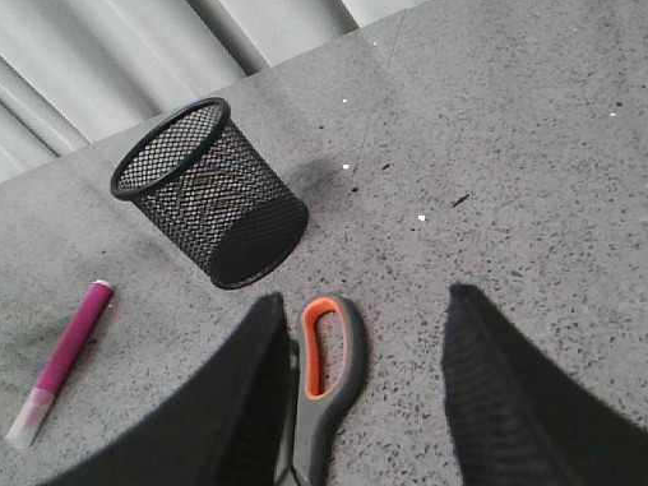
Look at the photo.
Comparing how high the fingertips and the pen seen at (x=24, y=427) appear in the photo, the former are higher.
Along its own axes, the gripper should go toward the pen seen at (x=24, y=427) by 22.2 cm left and 23.3 cm down.
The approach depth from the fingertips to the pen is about 23.0 cm.
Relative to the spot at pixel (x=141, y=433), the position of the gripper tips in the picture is higher.
